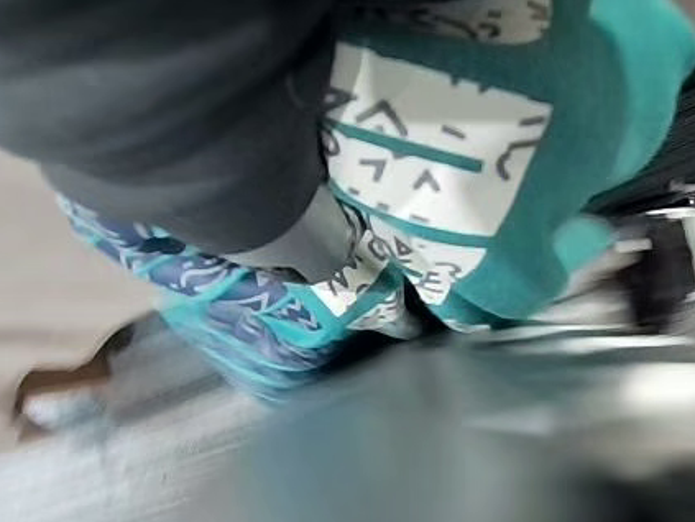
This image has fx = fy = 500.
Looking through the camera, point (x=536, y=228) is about 88 mm away.
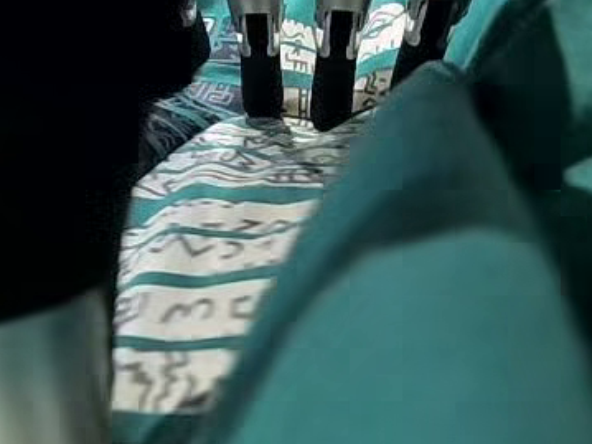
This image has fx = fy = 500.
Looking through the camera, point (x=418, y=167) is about 65 mm away.
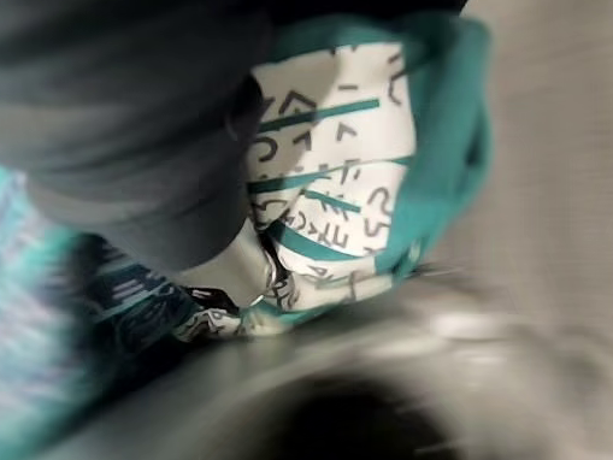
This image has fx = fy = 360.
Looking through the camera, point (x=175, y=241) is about 76 mm away.
